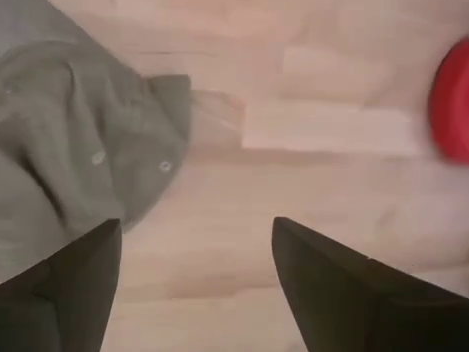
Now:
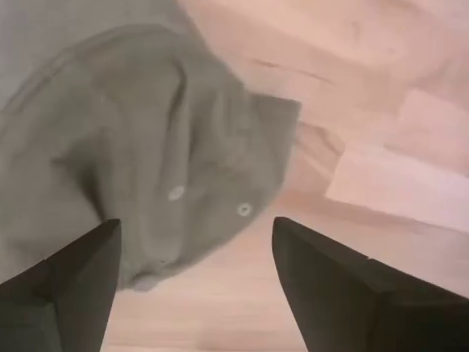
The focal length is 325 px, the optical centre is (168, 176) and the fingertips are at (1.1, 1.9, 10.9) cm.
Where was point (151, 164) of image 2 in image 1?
[65, 136]
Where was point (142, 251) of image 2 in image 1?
[84, 212]
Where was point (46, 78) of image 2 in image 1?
out of view
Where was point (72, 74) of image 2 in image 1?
out of view
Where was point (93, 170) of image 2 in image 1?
[24, 149]
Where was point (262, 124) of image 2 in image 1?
[154, 95]
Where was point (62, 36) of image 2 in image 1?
out of view
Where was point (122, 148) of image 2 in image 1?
[39, 130]
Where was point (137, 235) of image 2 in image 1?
[76, 198]
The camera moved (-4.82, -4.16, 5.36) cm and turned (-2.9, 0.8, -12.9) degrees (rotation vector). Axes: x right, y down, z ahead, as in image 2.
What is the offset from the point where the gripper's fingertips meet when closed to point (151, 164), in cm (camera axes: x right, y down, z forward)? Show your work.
In image 1: (65, 136)
Lens distortion: small
Corrected for the turn = (65, 136) rotated by (2.9, -0.8, 12.9) degrees = (73, 96)
Disparity in x = 73 - 151 = -78 px
Pixels from centre = 73 - 168 = -95 px
Depth = (focal length * move right - pixels from centre * move ahead) / disparity = (325 * (-4.82) - (-95) * 5.36) / (-78) = (-1566.5 - (-509.2)) / (-78) = -1057.3 / (-78) = 13.6 cm
Right of the camera = (x - centre x) * depth / focal length = (151 - 168) * 13.6 / 325 = -0.7 cm
Down from the camera = (y - centre y) * depth / focal length = (164 - 176) * 13.6 / 325 = -0.5 cm
From the fingertips = (right, down, depth) - fingertips = (-0.7, -0.5, 13.6) - (1.1, 1.9, 10.9) = (-1.8, -2.4, 2.7) cm
If I closed now, would that point be between the fingertips? no
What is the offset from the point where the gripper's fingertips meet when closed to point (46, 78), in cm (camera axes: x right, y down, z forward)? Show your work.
In image 1: out of view, so can't triangulate
Depth: about 10.8 cm
Right of the camera = (x - centre x) * depth / focal length = (46 - 168) * 10.8 / 325 = -4.1 cm
Down from the camera = (y - centre y) * depth / focal length = (78 - 176) * 10.8 / 325 = -3.3 cm
From the fingertips = (right, down, depth) - fingertips = (-4.1, -3.3, 10.8) - (1.1, 1.9, 10.9) = (-5.2, -5.2, -0.1) cm
If I closed now, would that point be between the fingertips? no
